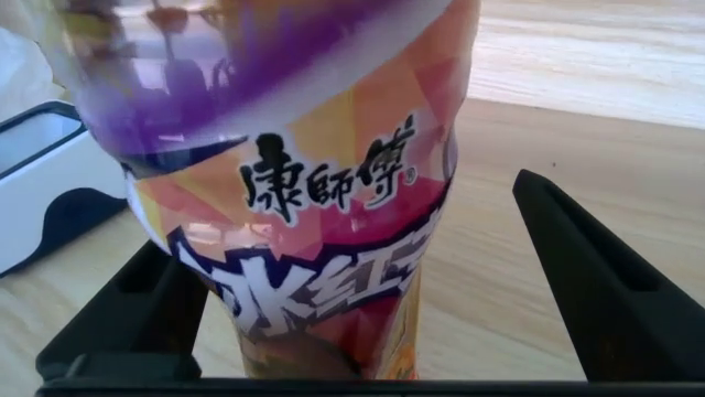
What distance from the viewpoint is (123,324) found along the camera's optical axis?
6.7cm

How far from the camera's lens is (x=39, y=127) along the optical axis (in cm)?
24.7

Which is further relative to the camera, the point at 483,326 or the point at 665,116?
the point at 665,116

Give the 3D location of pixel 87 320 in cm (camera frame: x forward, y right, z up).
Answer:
(6.8, -5.0, -2.3)

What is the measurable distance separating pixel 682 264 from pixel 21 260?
391 mm

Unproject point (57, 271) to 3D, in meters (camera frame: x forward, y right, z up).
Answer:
(0.223, -0.184, -0.044)

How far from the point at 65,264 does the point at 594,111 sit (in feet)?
1.463

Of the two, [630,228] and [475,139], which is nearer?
[630,228]

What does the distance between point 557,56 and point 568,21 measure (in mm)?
30

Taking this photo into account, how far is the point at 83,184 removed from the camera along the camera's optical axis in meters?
0.242

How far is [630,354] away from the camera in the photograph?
0.071 m

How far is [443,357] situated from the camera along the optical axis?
0.163 m

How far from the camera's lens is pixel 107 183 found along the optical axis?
0.255 m

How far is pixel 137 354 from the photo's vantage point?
6.1cm

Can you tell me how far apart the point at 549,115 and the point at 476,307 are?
0.766 ft

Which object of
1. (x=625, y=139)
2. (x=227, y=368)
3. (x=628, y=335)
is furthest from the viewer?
(x=625, y=139)

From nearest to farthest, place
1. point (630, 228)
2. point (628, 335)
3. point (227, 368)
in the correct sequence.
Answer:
point (628, 335) → point (227, 368) → point (630, 228)

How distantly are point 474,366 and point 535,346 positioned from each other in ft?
0.104

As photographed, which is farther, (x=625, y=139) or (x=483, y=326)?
(x=625, y=139)

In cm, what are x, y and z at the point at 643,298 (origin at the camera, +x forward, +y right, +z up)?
(7.2, 5.9, -2.0)

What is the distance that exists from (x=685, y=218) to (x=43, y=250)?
41.0 centimetres

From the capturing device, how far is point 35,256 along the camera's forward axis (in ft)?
0.752

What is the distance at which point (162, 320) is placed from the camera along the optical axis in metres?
0.073
